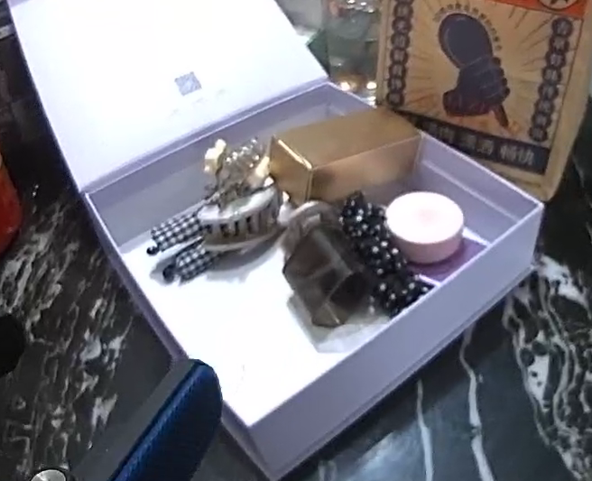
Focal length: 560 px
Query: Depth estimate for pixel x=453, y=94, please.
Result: 38.7cm.
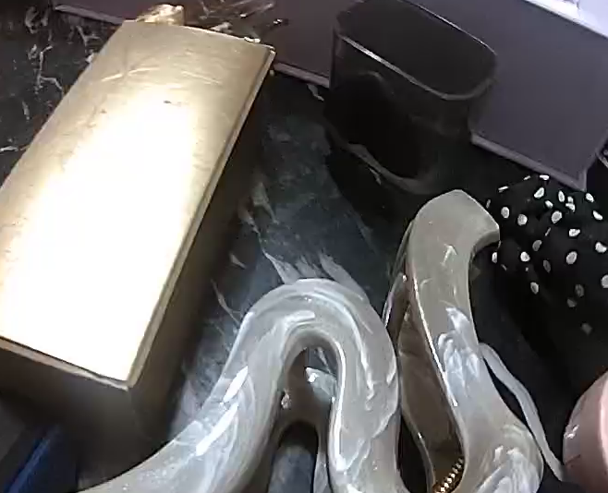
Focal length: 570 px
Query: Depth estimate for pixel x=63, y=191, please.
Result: 10.9cm.
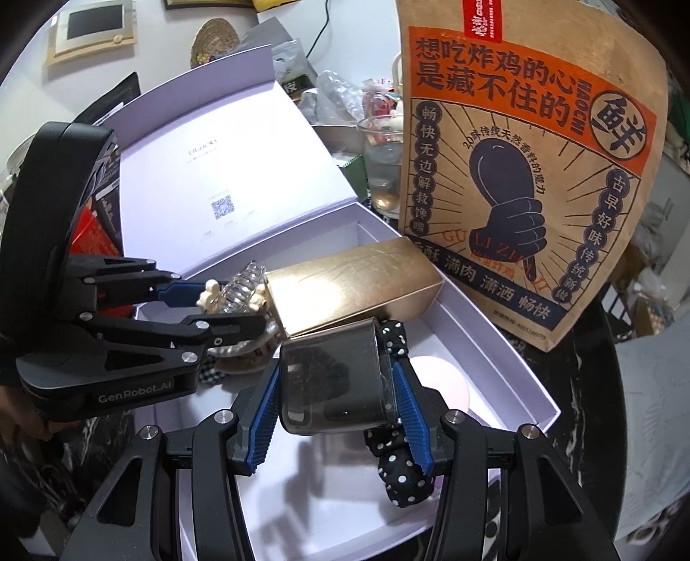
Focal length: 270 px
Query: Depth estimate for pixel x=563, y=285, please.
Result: 12.4cm.
